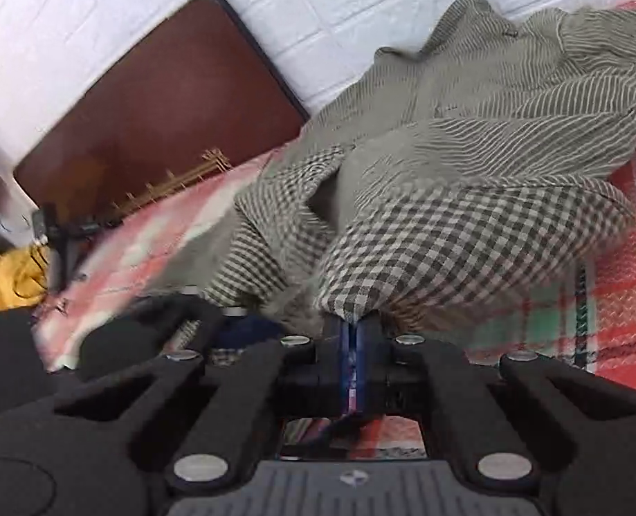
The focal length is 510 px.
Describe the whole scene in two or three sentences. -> A black gripper at the bottom of the view is at the edge of a crumpled grey cloth with stripes and black-and-white checks. The cloth lies on a plaid cover in red, white and green. Behind it are a dark brown panel and a white wall with a brick-like pattern, and something yellow is partly visible at the left edge.
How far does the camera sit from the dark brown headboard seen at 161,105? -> 777 millimetres.
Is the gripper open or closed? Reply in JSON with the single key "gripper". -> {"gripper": "closed"}
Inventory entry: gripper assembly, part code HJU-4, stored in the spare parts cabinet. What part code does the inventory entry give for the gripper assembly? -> HJU-4
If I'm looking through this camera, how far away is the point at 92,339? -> 260 millimetres.
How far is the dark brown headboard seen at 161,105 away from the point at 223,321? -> 598 millimetres.
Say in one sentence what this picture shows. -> A black robotic gripper reaches toward a rumpled striped and checked cloth lying on a red plaid cover.
